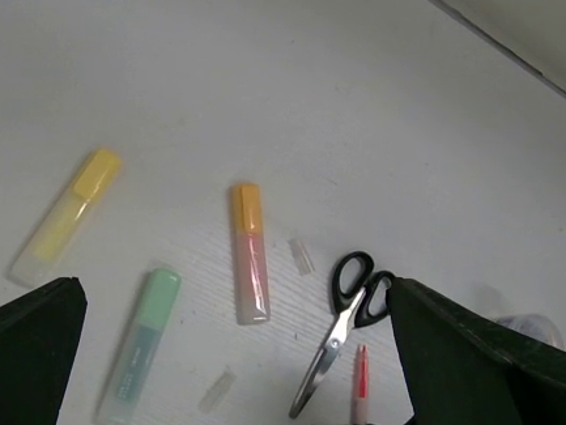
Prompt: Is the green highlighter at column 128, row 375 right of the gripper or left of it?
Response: Left for the green highlighter at column 128, row 375.

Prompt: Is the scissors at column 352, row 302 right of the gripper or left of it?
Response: Right for the scissors at column 352, row 302.

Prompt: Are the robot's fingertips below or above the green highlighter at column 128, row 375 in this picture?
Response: In the picture, the robot's fingertips are above the green highlighter at column 128, row 375.

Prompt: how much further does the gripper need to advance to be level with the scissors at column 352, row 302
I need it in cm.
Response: Close to 15.4 cm.

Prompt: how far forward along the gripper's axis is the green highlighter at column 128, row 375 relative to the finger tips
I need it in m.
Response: I'd say 0.070 m.

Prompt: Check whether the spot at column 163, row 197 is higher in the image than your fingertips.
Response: Yes.

